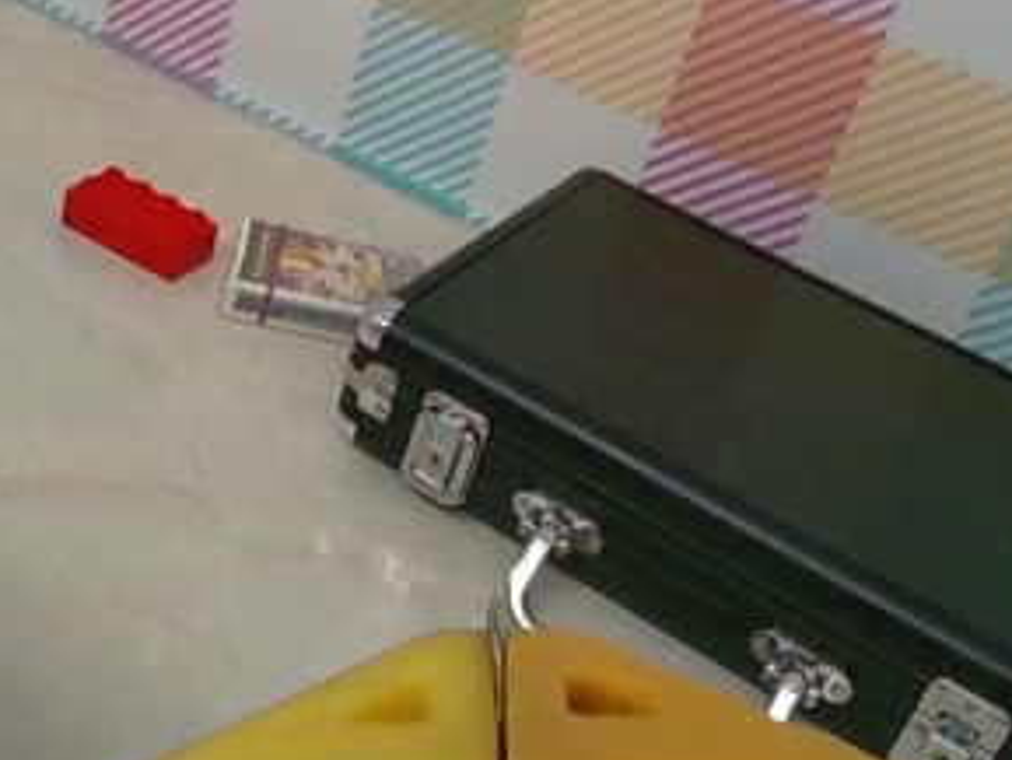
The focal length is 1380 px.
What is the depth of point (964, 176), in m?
0.645
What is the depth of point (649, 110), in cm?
70.9
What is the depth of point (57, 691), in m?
0.407
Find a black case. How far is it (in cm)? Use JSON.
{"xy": [870, 520], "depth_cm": 47.7}
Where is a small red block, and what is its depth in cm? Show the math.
Pixel: (117, 208)
Edge pixels: (72, 190), (207, 257)
Apparent size = √((207 − 72)² + (257 − 190)²) = 151 px
Real size ≈ 6.8 cm
Depth = focal length × real size ÷ apparent size = 1380 × 6.8 ÷ 151 = 62.1 cm
